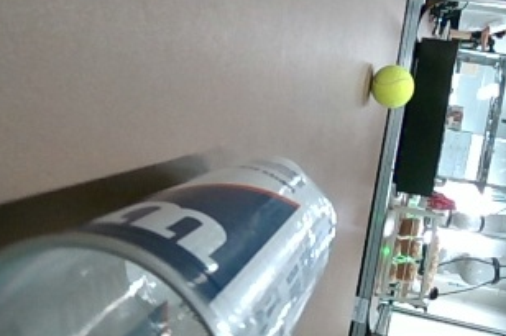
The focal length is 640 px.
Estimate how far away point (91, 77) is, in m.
0.21
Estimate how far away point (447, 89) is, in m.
1.89
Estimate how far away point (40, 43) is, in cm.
17.8
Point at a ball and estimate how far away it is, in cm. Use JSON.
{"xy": [393, 82], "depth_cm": 99.3}
